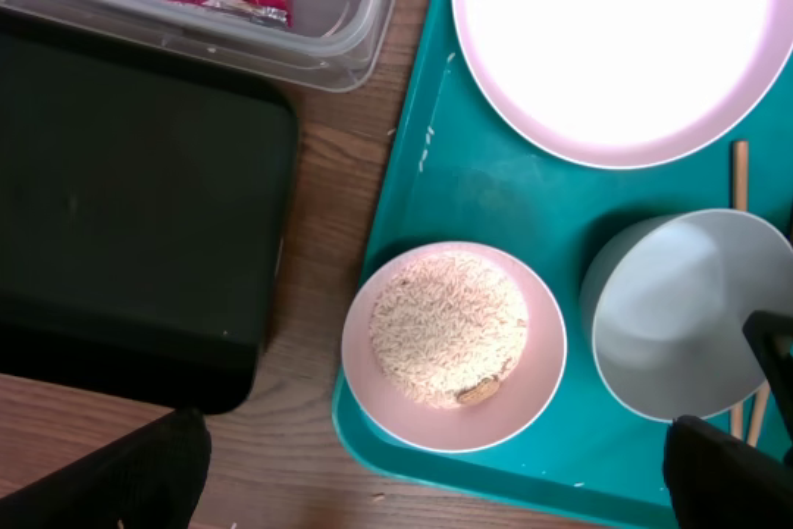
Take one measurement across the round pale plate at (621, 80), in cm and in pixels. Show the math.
Real span ≈ 16.0 cm
Opposite edges: (478, 84), (771, 84)
Span in the image = 771 - 478 = 293 px
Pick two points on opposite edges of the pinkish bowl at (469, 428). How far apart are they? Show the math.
Real span ≈ 12.1 cm
Opposite edges: (342, 347), (566, 347)
Span in the image = 566 - 342 = 224 px
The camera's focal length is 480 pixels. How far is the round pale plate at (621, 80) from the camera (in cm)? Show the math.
Depth = focal length · real span / span in the image = 480 · 16.0 / 293 = 26.2 cm
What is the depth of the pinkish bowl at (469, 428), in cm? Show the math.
Depth = focal length · real span / span in the image = 480 · 12.1 / 224 = 25.9 cm
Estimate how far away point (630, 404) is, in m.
0.262
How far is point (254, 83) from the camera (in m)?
0.267
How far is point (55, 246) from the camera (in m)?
0.282
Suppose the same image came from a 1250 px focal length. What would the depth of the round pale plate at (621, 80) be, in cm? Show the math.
Depth = focal length · real span / span in the image = 1250 · 16.0 / 293 = 68.3 cm
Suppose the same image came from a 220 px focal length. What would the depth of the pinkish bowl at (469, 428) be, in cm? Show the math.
Depth = focal length · real span / span in the image = 220 · 12.1 / 224 = 11.9 cm
